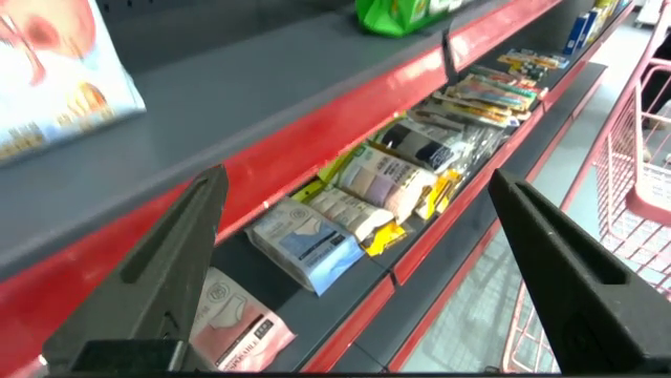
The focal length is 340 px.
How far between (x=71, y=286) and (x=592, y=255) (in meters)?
0.206

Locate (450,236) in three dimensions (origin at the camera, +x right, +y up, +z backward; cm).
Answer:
(39.5, -14.1, -116.9)

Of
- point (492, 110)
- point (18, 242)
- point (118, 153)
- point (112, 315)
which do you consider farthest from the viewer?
point (492, 110)

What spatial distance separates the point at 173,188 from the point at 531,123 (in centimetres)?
113.6

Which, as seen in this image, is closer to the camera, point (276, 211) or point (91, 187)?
point (91, 187)

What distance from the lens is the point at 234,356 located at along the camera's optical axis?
1.603 feet

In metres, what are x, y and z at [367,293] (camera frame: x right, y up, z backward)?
(0.060, -0.177, -0.621)

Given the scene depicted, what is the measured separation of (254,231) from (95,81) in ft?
1.572

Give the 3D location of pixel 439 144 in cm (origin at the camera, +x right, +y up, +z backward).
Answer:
(23.3, 11.3, -75.8)

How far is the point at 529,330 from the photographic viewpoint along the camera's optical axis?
1.065 meters

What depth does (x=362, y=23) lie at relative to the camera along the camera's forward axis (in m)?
0.354

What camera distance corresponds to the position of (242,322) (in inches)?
20.67

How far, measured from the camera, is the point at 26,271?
15.1cm

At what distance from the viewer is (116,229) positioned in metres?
0.172

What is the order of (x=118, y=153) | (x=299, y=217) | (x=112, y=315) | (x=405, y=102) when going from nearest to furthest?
(x=112, y=315), (x=118, y=153), (x=405, y=102), (x=299, y=217)

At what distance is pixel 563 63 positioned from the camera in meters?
1.298

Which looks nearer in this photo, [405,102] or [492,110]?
[405,102]

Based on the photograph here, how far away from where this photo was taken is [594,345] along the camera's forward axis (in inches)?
3.04

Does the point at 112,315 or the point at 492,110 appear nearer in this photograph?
the point at 112,315

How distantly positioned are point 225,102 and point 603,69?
104.68 inches

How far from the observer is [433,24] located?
36.7 cm

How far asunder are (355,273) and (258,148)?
46.5 centimetres

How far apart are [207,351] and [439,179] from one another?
542 millimetres
